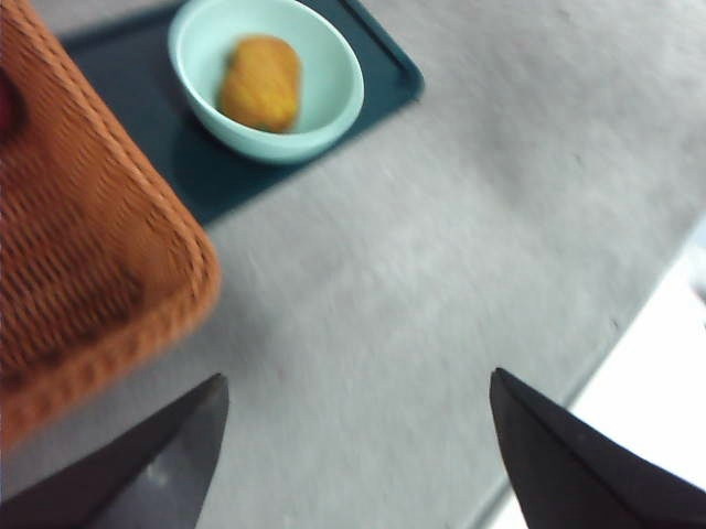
[request] If the camera swivels sideways, in which direction, right or left, is the bowl seen at column 206, row 28 lost before it is ever centred?
[reply] right
[request] Say the brown wicker basket seen at column 111, row 274 is blown leftward. Does it drift toward the middle or the edge of the image?
[reply] the edge
